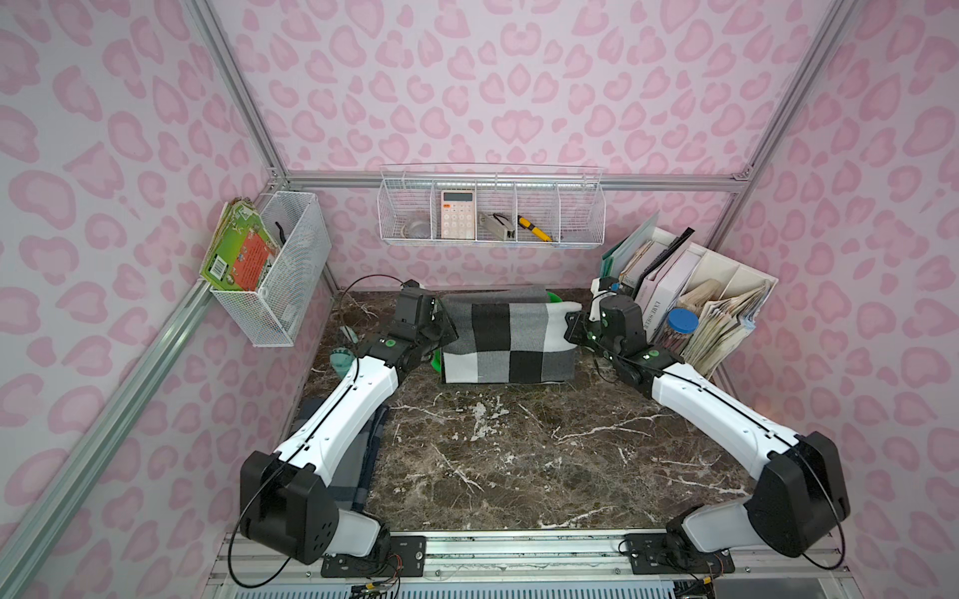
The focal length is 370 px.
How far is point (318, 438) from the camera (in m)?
0.451
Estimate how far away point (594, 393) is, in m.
0.991
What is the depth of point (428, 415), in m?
0.952
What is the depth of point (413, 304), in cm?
61.3
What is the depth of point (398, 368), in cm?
56.0
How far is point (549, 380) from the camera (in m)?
0.902
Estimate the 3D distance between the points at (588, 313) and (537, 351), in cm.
16.3
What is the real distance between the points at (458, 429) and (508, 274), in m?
0.537
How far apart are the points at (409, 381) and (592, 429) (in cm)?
49.1
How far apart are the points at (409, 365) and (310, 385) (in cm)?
57.0
